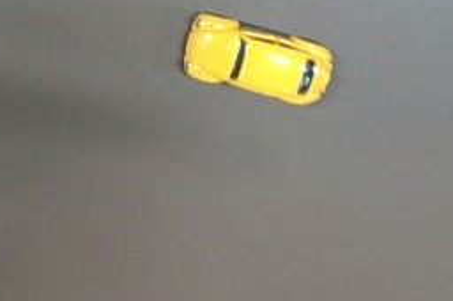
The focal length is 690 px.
real length of the car? Roughly is fine.
=> 107mm.
camera to the car distance pls
Roughly is fine.
=> 465mm.
Determine the physical width of the car. Roughly is fine.
=> 44mm.
